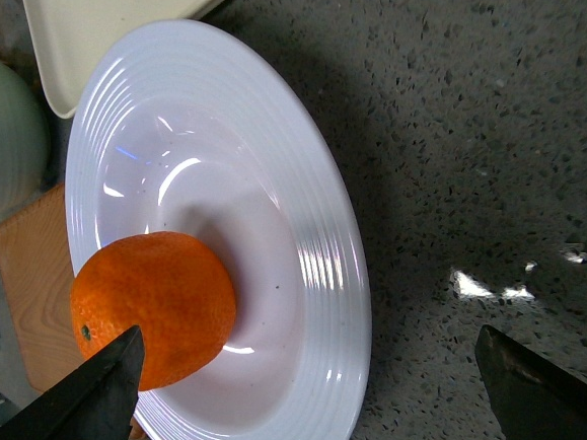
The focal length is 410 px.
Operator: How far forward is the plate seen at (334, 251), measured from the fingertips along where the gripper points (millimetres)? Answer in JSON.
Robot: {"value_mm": 34}
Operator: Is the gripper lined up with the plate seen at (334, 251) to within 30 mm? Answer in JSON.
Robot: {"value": true}
